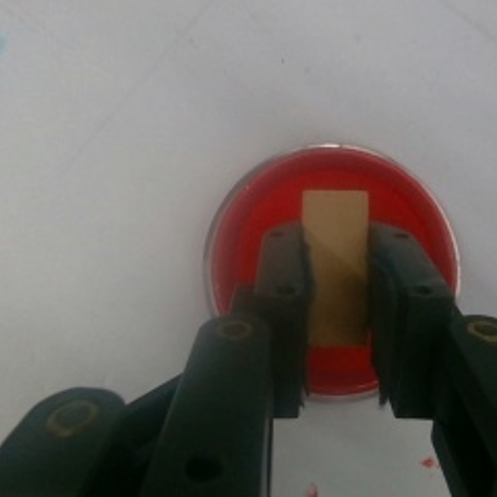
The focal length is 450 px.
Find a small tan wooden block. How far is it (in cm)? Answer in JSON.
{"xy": [332, 210], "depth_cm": 9.8}
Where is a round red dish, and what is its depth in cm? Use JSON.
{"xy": [326, 166], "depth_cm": 14.3}
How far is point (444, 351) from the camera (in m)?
0.07
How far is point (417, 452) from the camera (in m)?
0.15
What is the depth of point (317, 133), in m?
0.16
